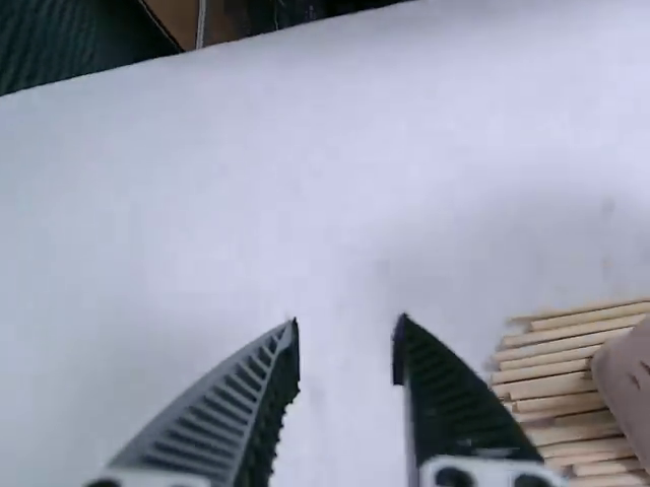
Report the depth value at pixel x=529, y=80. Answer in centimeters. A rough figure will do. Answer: Approximately 32 cm.
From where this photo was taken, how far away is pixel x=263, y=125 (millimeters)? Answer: Approximately 350 mm.
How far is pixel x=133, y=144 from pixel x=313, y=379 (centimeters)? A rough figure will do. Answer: Approximately 24 cm.
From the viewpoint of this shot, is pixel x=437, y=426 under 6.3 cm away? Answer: No.
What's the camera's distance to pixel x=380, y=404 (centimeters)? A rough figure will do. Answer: Approximately 25 cm.
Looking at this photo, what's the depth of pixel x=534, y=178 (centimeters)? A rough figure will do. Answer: Approximately 29 cm.
